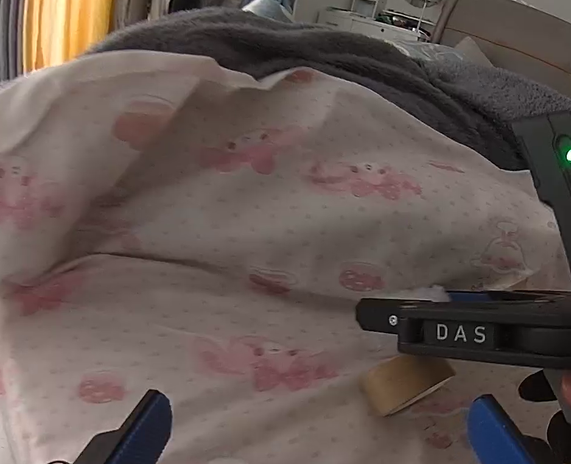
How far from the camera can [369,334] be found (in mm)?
227

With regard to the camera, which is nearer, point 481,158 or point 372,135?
point 372,135

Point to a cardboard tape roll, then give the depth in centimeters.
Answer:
[405,383], 15.4 centimeters

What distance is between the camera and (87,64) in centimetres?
16.8

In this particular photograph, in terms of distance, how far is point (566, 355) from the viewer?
9.0 centimetres

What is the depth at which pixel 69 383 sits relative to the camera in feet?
0.55

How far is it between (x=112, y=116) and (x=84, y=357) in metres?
0.13

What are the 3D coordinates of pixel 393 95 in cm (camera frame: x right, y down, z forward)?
(9.1, -12.2, 30.6)

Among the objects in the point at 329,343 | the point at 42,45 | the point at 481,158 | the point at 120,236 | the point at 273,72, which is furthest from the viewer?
the point at 42,45

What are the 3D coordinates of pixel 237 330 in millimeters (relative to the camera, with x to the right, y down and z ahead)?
(-29, 57, 214)

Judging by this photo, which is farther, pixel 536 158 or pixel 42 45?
pixel 42 45

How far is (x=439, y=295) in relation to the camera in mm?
222

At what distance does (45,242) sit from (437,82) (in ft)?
1.35

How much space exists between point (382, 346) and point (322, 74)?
0.21 m

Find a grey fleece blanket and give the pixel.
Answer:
(320, 45)

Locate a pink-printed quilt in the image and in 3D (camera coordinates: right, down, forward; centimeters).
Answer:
(211, 251), at (-4.7, 1.2, 23.5)

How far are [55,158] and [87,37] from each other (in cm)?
169.5

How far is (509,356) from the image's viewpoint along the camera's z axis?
10.4cm

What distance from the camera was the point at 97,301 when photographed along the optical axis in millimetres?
217

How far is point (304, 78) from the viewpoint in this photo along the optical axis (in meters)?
0.27
